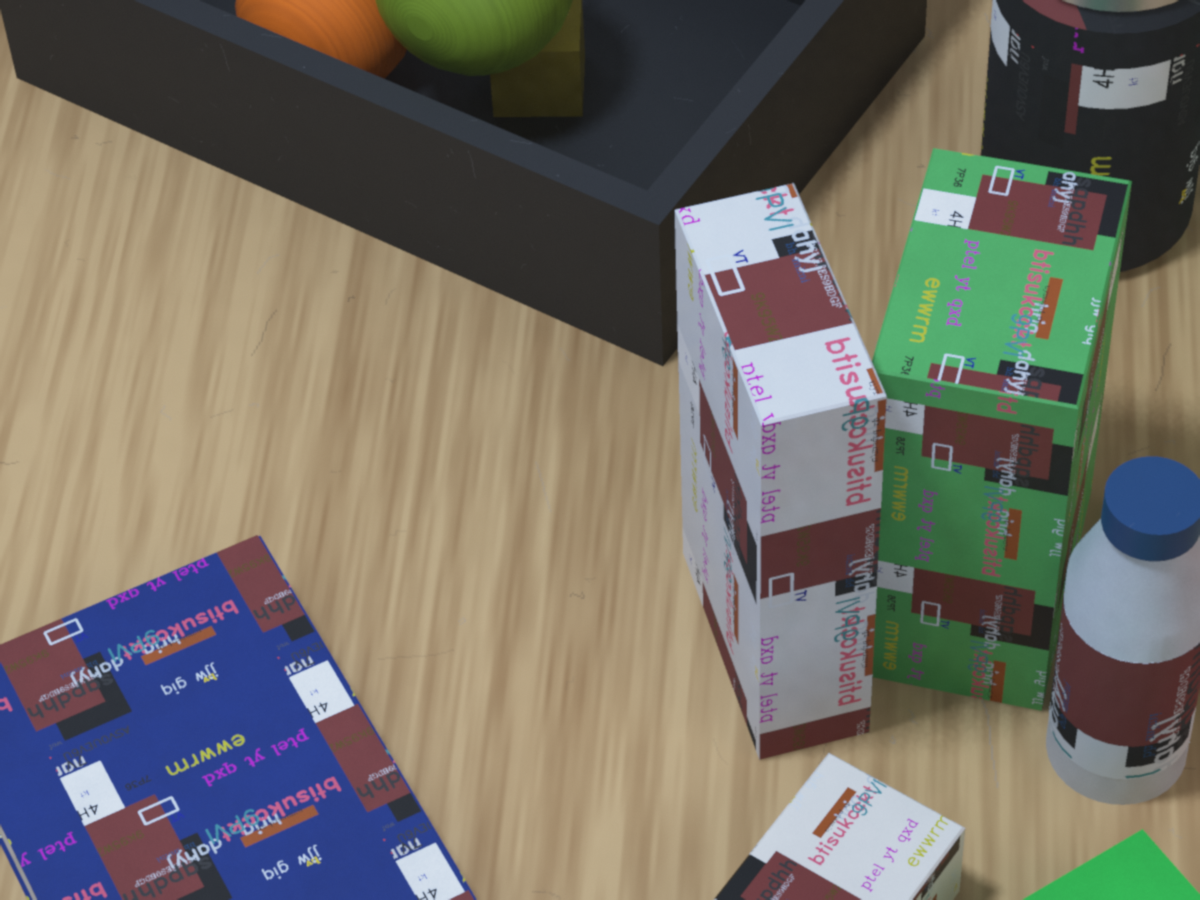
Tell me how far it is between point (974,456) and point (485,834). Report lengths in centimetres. 20.7 cm
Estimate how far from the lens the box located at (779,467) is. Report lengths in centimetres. 96.5 cm
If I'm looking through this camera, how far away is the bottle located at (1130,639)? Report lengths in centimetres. 99.7 cm
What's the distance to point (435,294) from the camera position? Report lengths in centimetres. 121.8 cm
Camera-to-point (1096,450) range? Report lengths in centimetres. 113.0 cm
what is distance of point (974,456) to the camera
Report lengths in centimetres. 99.8 cm
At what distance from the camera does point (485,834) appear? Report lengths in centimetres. 106.7 cm
